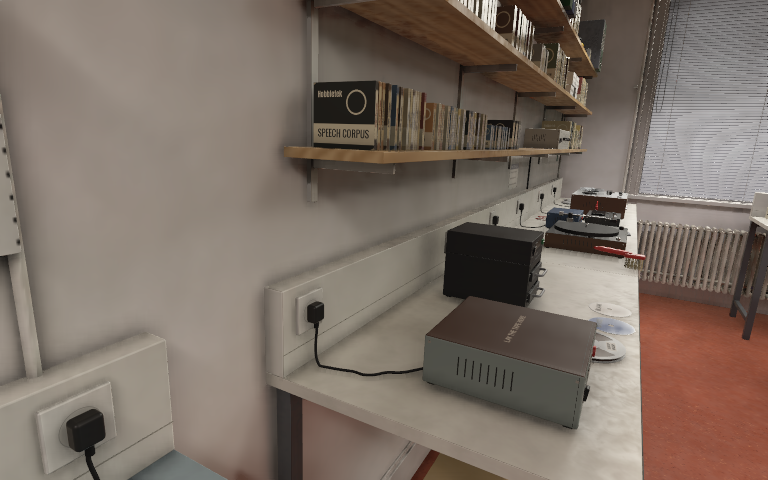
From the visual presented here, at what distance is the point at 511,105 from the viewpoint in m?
2.382

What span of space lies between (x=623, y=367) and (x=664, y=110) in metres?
3.736

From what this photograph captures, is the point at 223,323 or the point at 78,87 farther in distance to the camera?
the point at 223,323

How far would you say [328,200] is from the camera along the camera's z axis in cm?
104.3

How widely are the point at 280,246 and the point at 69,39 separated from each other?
49.2 centimetres

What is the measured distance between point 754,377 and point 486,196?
2.114 meters

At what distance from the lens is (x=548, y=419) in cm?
79.2

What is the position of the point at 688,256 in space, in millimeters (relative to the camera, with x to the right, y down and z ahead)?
(2650, 144, 3820)

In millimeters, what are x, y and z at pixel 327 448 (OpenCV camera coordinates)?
(-155, 571, 1202)

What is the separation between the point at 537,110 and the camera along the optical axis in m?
2.998

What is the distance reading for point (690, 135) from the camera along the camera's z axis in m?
3.814

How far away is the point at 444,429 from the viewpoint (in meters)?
0.770

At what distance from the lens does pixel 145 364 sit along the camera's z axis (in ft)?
2.064

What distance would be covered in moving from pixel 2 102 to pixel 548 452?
88.8cm

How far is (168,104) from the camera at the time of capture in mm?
657

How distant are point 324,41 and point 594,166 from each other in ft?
12.831

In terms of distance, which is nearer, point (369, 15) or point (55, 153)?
point (55, 153)

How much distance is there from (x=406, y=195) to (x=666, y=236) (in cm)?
346.1

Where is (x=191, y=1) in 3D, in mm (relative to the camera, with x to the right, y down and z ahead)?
(-292, -361, 665)

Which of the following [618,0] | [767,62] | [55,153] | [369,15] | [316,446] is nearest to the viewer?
[55,153]

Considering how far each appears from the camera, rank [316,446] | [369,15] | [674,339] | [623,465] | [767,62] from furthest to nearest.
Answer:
[767,62], [674,339], [316,446], [369,15], [623,465]

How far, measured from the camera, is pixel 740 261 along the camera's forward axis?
11.970ft
